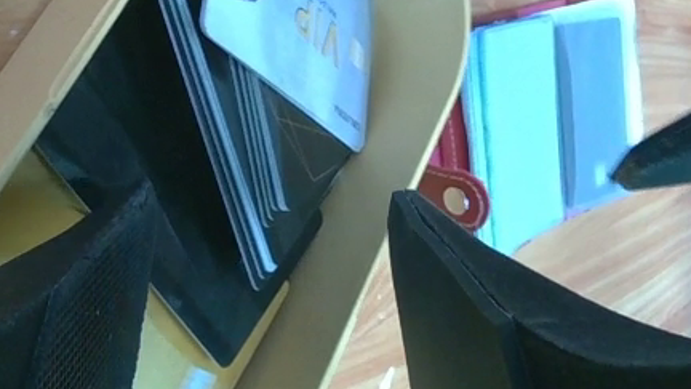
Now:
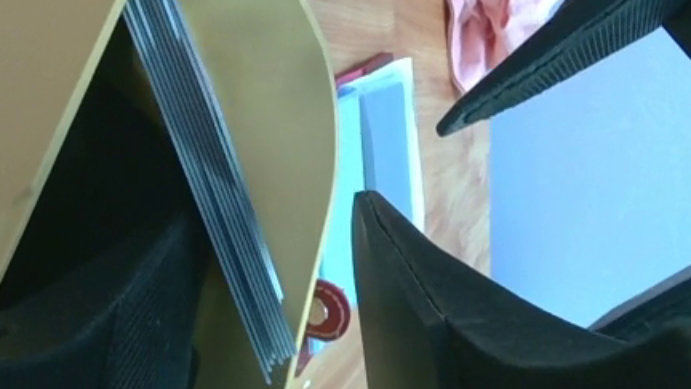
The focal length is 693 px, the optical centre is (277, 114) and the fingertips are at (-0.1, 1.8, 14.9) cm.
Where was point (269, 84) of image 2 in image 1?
out of view
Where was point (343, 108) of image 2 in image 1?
[526, 29]
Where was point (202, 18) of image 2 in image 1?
out of view
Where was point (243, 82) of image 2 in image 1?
out of view
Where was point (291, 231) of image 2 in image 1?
[410, 101]
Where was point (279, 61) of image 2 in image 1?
out of view
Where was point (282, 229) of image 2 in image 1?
[400, 96]
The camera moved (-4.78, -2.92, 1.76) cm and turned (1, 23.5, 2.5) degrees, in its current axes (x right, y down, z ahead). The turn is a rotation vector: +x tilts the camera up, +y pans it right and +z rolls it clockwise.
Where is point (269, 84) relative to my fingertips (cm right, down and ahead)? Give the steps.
Same point in image 1: out of view, so can't triangulate
Depth by eye ≈ 19.0 cm
Right of the camera = (x - centre x) × depth / focal length = (269 - 277) × 19.0 / 693 = -0.2 cm
Down from the camera = (y - centre y) × depth / focal length = (84 - 114) × 19.0 / 693 = -0.8 cm
From the fingertips = (right, down, depth) - fingertips = (-0.2, -0.8, 19.0) - (-0.1, 1.8, 14.9) = (-0.1, -2.6, 4.1) cm
Between the fingers? no
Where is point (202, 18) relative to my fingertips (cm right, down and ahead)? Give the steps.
Same point in image 1: out of view, so can't triangulate
Depth by eye ≈ 18.0 cm
Right of the camera = (x - centre x) × depth / focal length = (202 - 277) × 18.0 / 693 = -1.9 cm
Down from the camera = (y - centre y) × depth / focal length = (18 - 114) × 18.0 / 693 = -2.5 cm
From the fingertips = (right, down, depth) - fingertips = (-1.9, -2.5, 18.0) - (-0.1, 1.8, 14.9) = (-1.8, -4.3, 3.1) cm
Between the fingers? no
